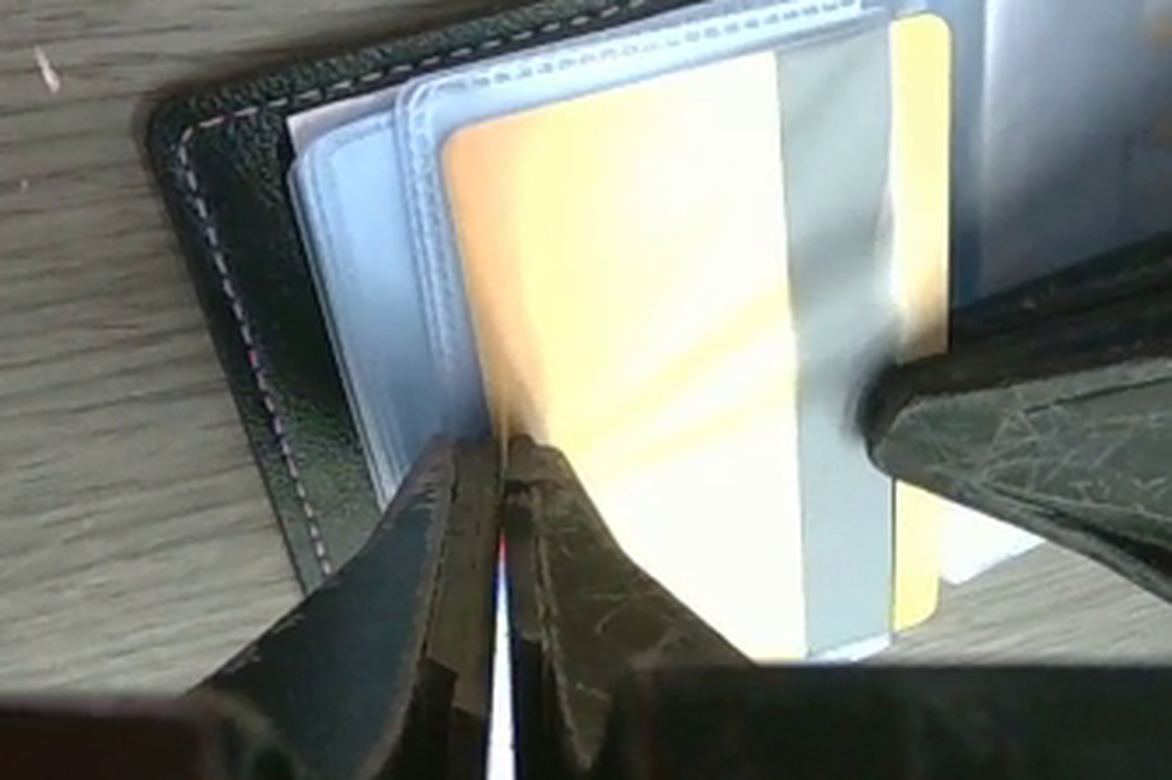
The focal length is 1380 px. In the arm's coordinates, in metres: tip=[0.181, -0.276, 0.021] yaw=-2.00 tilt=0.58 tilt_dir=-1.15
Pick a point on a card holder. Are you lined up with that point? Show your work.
Card holder: pixel (215, 141)
Spot straight below the gripper: (460, 431)
Offset right in the picture ≈ -0.026 m
Offset up in the picture ≈ 0.039 m
Picture right, in the arm's axes = (cos(yaw), sin(yaw)) = (cos(-2.00), sin(-2.00)) = (-0.416, -0.909)
Picture up, in the arm's axes = (-sin(yaw), cos(yaw)) = (0.909, -0.416)
Move = offset right × picture right + offset up × picture up = -0.026 × (-0.416, -0.909) + 0.039 × (0.909, -0.416) = (0.046, 0.007) m
Target = tip + move = (0.181, -0.276) + (0.046, 0.007) = (0.227, -0.269) m
Length of the move = √(0.046² + 0.007²) = 0.047 m
Lined up (within 0.02 m)? 0.047 ≥ 0.02, so no
